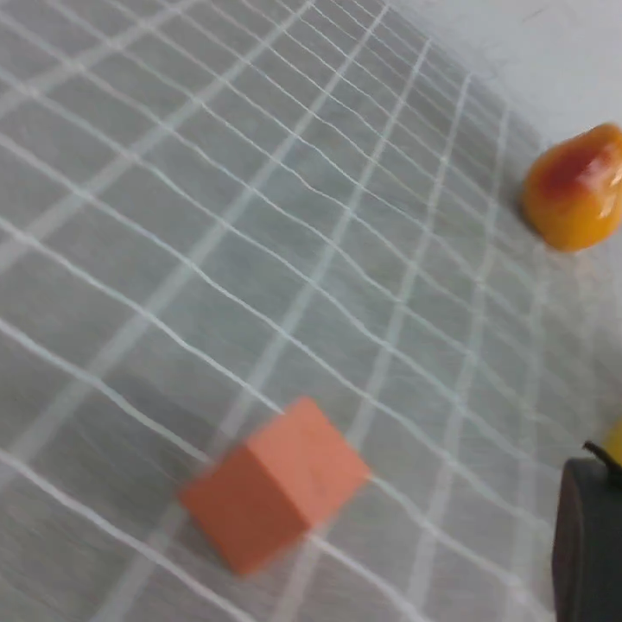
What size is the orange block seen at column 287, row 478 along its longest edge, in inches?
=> 2.0 in
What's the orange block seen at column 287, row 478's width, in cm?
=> 3.1 cm
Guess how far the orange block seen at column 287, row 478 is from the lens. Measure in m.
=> 0.224 m
